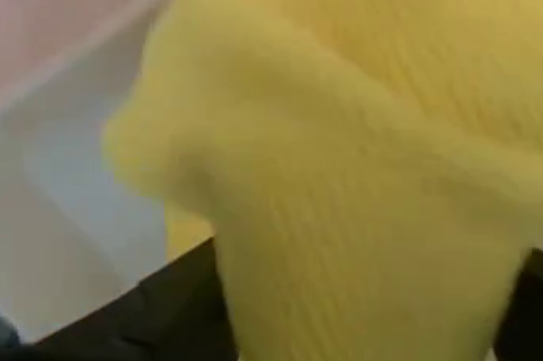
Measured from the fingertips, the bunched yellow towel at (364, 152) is 41 millimeters away.
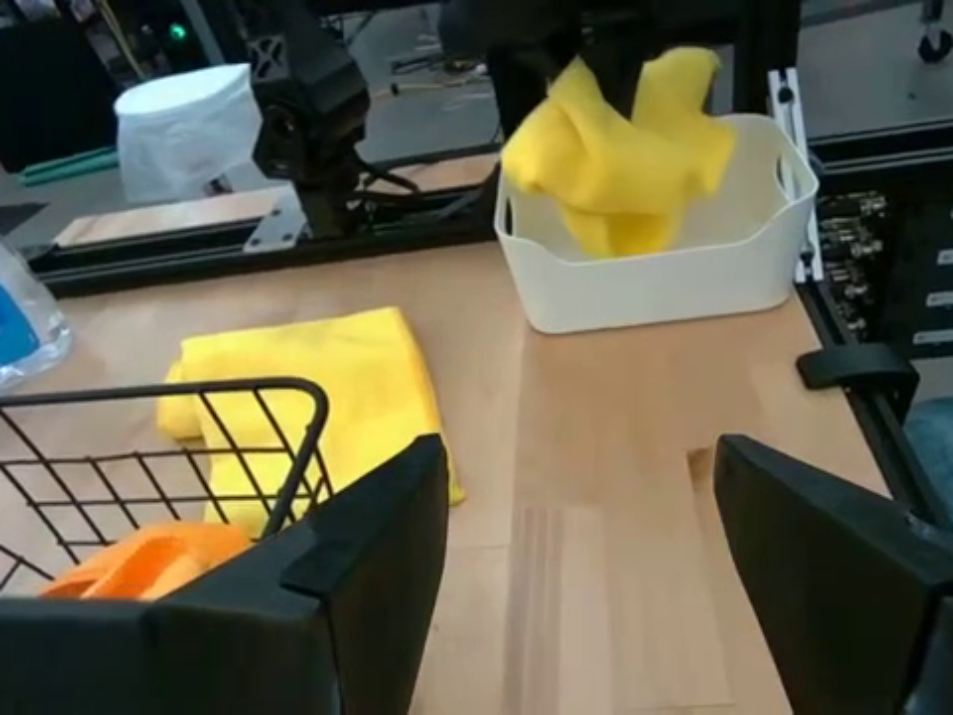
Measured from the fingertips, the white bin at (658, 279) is 314 millimeters away.
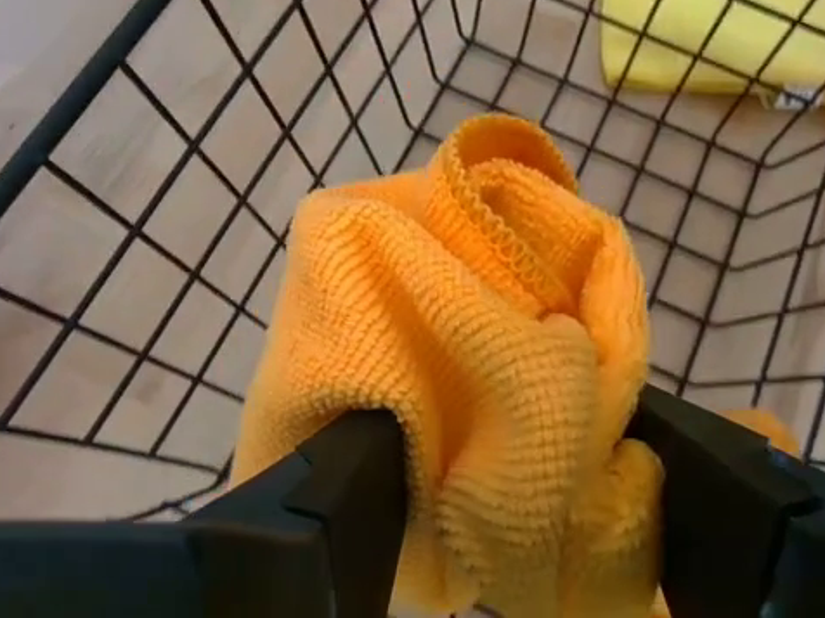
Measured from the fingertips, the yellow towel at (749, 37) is 258 millimeters away.
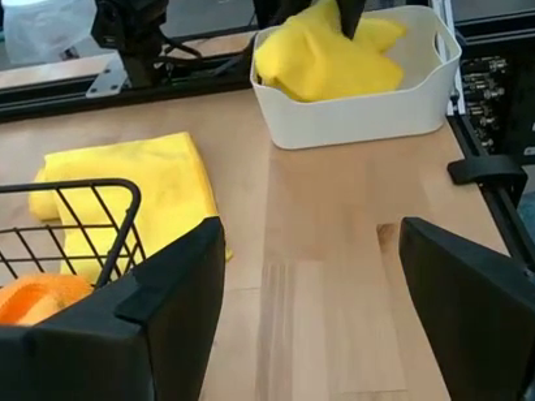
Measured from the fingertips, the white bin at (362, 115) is 317 millimeters away.
